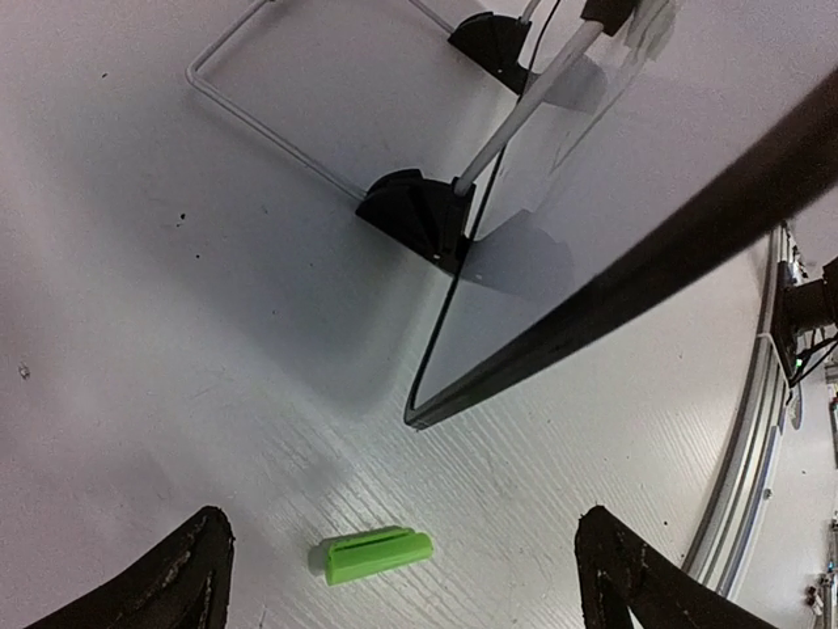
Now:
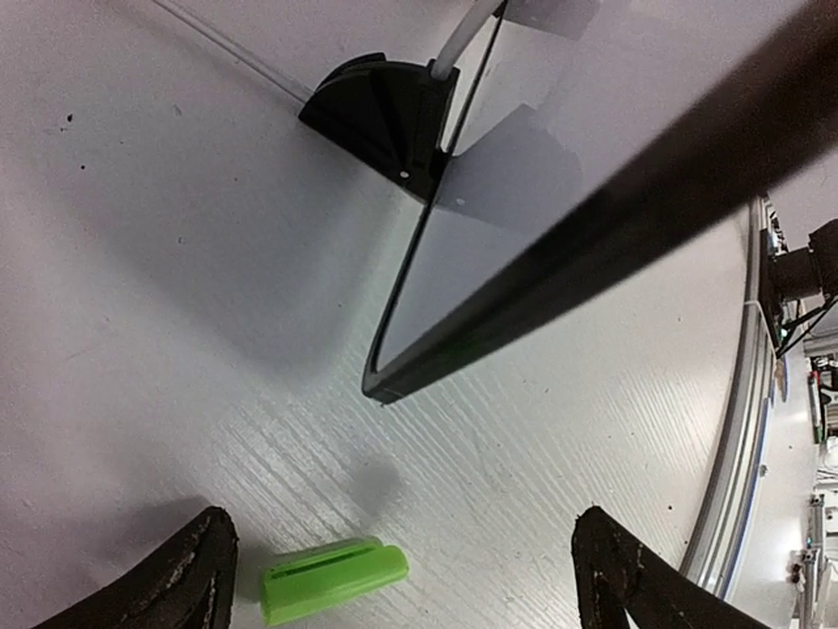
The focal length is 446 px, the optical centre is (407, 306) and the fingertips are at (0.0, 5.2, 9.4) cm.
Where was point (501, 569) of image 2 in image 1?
[507, 560]
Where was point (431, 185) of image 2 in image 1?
[457, 264]
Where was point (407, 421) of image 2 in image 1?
[436, 442]
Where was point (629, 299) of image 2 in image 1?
[629, 341]
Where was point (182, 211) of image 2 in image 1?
[273, 290]
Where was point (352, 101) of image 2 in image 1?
[396, 205]
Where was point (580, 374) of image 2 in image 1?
[579, 407]
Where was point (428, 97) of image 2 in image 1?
[452, 209]
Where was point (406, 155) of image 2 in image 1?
[438, 243]
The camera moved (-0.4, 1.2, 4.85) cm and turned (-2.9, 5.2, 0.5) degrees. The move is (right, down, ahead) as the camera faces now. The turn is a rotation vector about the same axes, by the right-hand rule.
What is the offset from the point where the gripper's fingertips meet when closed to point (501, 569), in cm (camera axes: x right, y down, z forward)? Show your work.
Same point in image 1: (507, 560)
Lens distortion: too large to triangulate
Depth by eye ≈ 13.9 cm
Right of the camera ≈ 3.4 cm
Down from the camera ≈ 9.4 cm
From the fingertips = (right, down, depth) − fingertips = (3.4, 9.4, 13.9) − (0.0, 5.2, 9.4) = (3.4, 4.2, 4.5) cm
If I closed now, would that point be between the fingertips? no
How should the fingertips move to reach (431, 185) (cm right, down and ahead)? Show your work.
Same point in image 1: (457, 264)
Lens distortion: small
Without the rotation = (457, 264) rotated by (2.9, -5.2, -0.5) degrees = (416, 241)
Disparity in y = 241 − 185 = 56 px
Pixels from centre = 241 − 306 = -65 px
Depth = (focal length × move down − pixels from centre × move ahead) / disparity = (446 × 1.2 − (-65) × 4.85) / 56 = (535.2 − (-315.25)) / 56 = 850.45 / 56 = 15.2 cm
Right of the camera = (x − centre x) × depth / focal length = (431 − 407) × 15.2 / 446 = 0.8 cm
Down from the camera = (y − centre y) × depth / focal length = (185 − 306) × 15.2 / 446 = -4.1 cm
From the fingertips = (right, down, depth) − fingertips = (0.8, -4.1, 15.2) − (0.0, 5.2, 9.4) = (0.8, -9.3, 5.8) cm
If I closed now, would that point be between the fingertips? no
